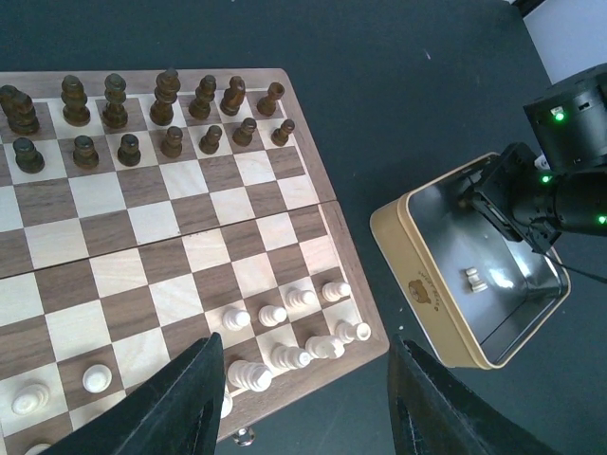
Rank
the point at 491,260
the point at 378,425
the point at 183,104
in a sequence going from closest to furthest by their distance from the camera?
the point at 183,104
the point at 378,425
the point at 491,260

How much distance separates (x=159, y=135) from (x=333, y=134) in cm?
18.5

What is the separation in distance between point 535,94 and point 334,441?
64.2 centimetres

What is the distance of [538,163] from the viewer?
1.156 feet

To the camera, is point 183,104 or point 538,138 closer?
point 538,138

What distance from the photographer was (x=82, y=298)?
0.235m

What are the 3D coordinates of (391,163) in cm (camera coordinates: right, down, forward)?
(10.0, -7.7, 42.7)

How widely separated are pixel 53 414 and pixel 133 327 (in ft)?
0.203

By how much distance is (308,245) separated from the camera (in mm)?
319

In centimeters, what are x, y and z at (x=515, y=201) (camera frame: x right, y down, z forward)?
(19.9, -2.7, 34.8)

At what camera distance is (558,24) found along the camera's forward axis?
27.35 inches

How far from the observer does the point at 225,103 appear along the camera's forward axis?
0.311 metres

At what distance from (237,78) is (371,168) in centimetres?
18.0

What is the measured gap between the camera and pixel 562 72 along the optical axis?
0.696 meters

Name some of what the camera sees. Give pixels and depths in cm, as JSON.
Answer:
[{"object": "square gold-rimmed metal tin", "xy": [403, 246], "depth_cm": 35.1}]

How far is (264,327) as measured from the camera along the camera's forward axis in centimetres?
28.3

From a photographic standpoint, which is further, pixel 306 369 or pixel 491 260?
pixel 491 260

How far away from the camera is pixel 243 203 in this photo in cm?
30.3
